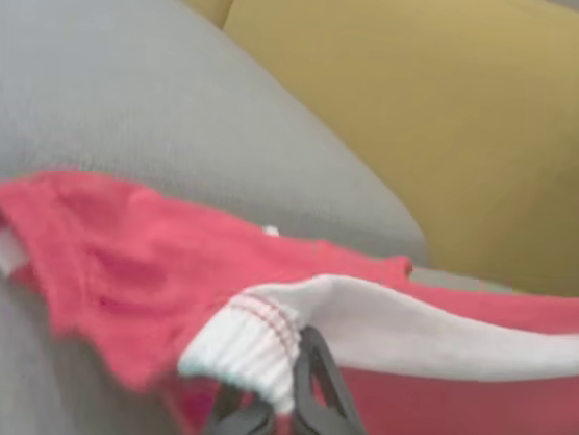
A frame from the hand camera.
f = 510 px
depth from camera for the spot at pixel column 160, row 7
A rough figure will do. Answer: approximately 1109 millimetres
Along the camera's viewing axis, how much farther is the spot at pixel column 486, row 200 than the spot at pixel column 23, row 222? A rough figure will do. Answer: approximately 539 millimetres
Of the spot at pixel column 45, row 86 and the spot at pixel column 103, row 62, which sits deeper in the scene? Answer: the spot at pixel column 103, row 62
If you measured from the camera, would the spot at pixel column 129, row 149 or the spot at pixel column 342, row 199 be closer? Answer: the spot at pixel column 129, row 149
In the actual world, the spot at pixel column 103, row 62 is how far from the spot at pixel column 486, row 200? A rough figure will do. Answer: approximately 522 millimetres
